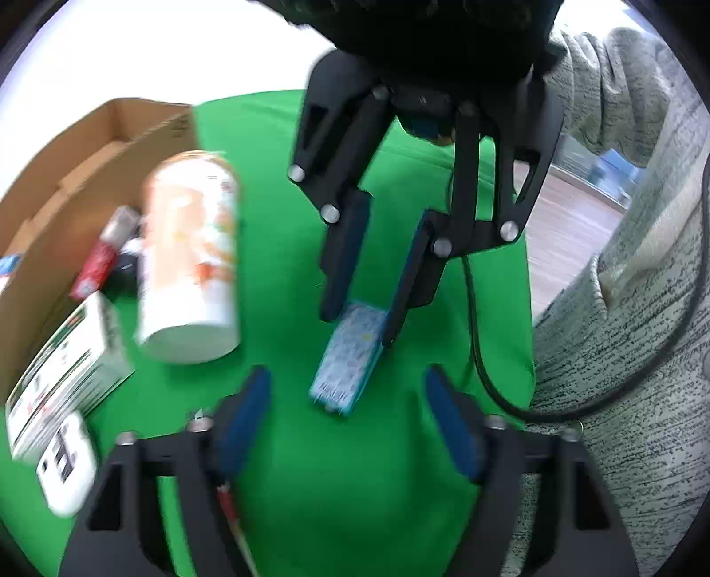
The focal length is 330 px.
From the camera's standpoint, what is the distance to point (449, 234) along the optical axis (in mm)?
110

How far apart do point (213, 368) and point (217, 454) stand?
9.7 centimetres

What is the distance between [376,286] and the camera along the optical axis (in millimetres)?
186

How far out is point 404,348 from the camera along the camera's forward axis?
0.530 ft

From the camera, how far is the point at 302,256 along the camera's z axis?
0.20 meters

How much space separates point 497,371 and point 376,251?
10.0 cm

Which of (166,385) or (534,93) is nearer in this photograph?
(534,93)

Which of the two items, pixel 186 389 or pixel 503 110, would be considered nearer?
pixel 503 110

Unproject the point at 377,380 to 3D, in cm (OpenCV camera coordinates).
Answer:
(0.9, 3.8, 15.2)

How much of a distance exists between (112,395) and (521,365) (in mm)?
227

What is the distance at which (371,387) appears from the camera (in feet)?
0.49

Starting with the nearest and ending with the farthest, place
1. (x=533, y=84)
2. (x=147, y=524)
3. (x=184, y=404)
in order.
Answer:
(x=147, y=524) < (x=533, y=84) < (x=184, y=404)

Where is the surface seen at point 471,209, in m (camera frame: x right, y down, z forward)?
(0.040, -0.031, 0.108)

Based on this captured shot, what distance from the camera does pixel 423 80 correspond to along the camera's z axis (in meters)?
0.10

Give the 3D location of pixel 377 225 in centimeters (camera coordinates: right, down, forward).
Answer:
(1.3, -4.8, 21.4)

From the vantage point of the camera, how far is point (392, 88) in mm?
107

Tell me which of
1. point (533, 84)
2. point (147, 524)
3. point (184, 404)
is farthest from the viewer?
point (184, 404)

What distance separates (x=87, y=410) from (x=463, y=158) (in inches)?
8.76

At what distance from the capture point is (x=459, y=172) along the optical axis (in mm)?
107

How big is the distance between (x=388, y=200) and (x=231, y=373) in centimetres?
15.7

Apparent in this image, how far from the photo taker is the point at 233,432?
0.07 metres

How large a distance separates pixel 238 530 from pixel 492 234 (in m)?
0.16
